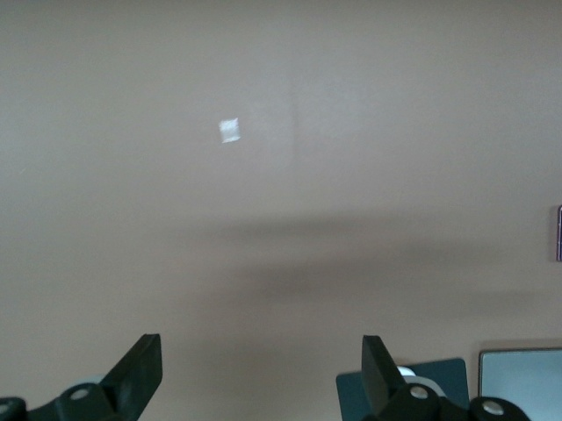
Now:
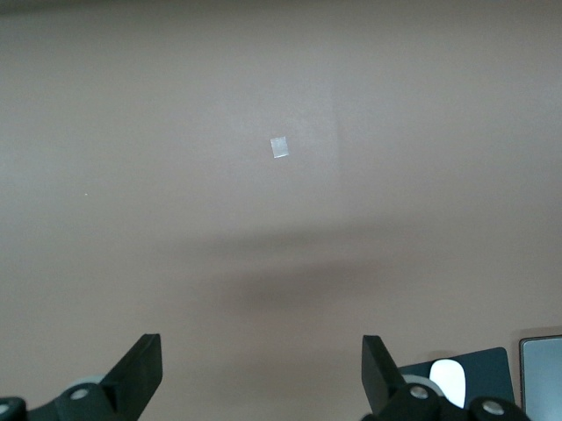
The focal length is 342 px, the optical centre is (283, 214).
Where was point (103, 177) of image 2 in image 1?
[40, 154]
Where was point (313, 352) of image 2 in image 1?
[260, 351]
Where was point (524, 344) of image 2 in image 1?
[484, 356]
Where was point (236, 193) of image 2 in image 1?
[182, 178]
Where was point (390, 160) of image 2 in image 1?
[349, 150]
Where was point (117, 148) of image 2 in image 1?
[55, 123]
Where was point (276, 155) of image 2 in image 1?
[225, 139]
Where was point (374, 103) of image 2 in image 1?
[334, 87]
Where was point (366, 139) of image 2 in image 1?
[324, 127]
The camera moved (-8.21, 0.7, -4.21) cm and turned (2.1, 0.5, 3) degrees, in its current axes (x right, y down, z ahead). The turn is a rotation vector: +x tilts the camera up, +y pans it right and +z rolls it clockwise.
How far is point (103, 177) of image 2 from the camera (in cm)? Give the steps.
In image 1: (40, 154)
Lens distortion: small
With the camera's turn undone = (40, 154) rotated by (-2.1, -0.5, -3) degrees = (34, 179)
Parallax in x = 34 - 103 = -69 px
Pixels from centre = 34 - 283 = -249 px
Depth = (focal length * move right - pixels from centre * move ahead) / parallax = (342 * (-8.21) - (-249) * (-4.21)) / (-69) = (-2807.82 - 1048.29) / (-69) = -3856.11 / (-69) = 55.9 cm
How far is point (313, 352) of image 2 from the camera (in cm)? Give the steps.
In image 1: (260, 351)
Lens distortion: small
With the camera's turn undone = (260, 351) rotated by (-2.1, -0.5, -3) degrees = (264, 367)
Parallax in x = 264 - 313 = -49 px
Pixels from centre = 264 - 283 = -19 px
Depth = (focal length * move right - pixels from centre * move ahead) / parallax = (342 * (-8.21) - (-19) * (-4.21)) / (-49) = (-2807.82 - 79.99) / (-49) = -2887.81 / (-49) = 58.9 cm
